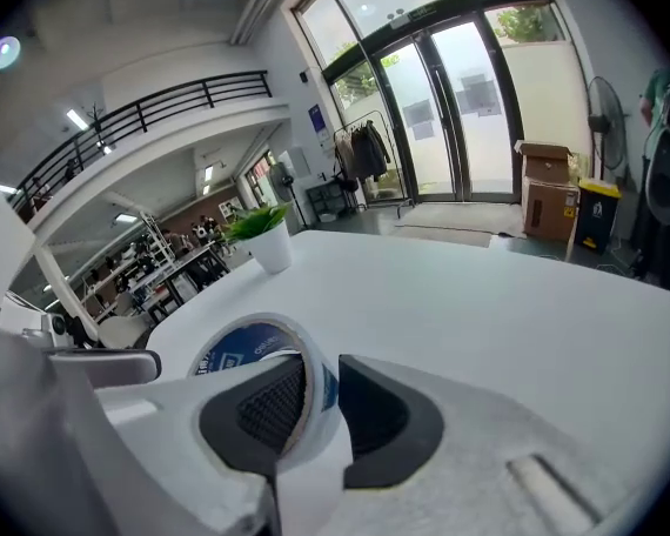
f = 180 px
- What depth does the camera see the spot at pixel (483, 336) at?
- ~130 millimetres
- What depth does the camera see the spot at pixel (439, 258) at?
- ~236 millimetres
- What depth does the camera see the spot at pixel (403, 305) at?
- ~198 millimetres
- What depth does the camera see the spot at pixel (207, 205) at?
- ~4521 millimetres
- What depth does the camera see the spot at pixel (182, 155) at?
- ~2561 millimetres
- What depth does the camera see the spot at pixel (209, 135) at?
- ~2181 millimetres
